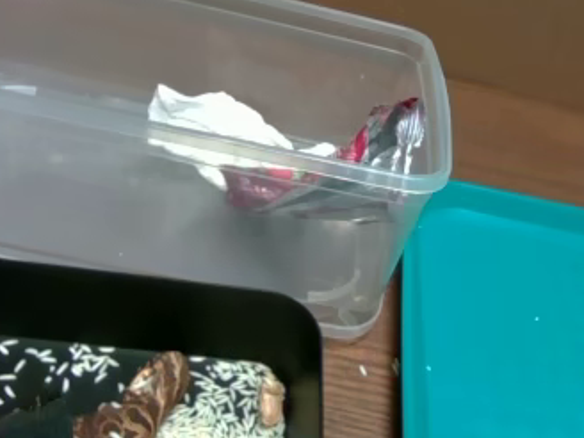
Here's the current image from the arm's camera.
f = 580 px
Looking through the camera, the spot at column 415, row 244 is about thirty-six centimetres away.
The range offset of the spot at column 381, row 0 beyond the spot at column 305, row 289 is twenty-seven centimetres.
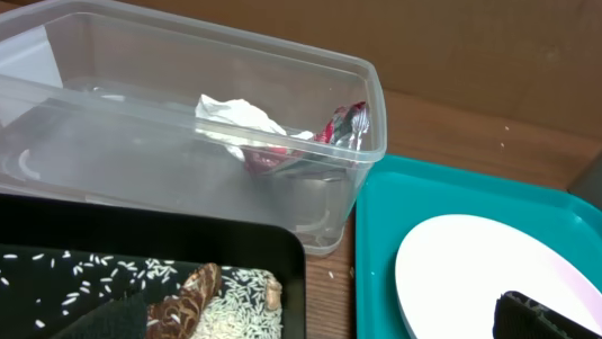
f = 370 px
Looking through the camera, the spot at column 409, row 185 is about forty centimetres away.
